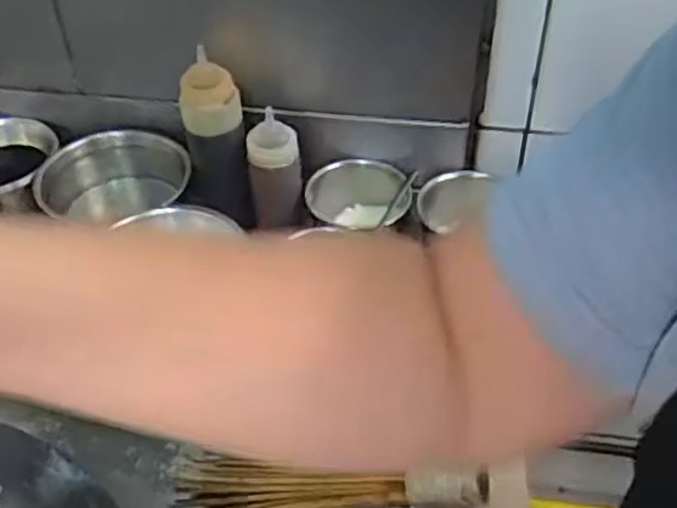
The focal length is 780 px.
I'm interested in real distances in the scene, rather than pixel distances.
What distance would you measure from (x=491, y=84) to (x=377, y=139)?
14.3 centimetres

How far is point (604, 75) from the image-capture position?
907 millimetres

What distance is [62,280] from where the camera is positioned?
0.255 metres

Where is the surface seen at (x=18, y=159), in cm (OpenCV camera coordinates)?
(-39.9, -11.8, 96.9)

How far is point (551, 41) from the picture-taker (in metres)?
0.874

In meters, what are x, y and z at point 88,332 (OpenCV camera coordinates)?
(-0.085, 0.026, 0.263)

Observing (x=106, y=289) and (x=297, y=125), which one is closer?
(x=106, y=289)

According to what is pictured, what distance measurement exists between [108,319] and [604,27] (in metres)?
0.761

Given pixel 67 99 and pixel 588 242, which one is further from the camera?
pixel 67 99

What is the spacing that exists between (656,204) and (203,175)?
0.719m

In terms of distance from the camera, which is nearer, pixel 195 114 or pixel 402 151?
pixel 195 114

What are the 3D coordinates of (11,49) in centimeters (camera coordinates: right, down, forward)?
(-42.5, -26.6, 100.7)

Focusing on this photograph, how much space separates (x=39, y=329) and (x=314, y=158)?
2.220ft

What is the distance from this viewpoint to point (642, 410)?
0.313 m

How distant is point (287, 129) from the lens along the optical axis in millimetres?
871

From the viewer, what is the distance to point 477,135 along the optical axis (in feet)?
3.050

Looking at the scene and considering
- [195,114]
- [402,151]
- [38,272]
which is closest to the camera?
[38,272]

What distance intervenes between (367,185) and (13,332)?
725 millimetres

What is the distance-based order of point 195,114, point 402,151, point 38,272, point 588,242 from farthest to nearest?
point 402,151 → point 195,114 → point 588,242 → point 38,272

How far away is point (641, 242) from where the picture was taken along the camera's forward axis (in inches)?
10.70

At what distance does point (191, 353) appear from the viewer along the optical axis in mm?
287

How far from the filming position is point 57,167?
35.20 inches

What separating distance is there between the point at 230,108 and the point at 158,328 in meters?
0.594
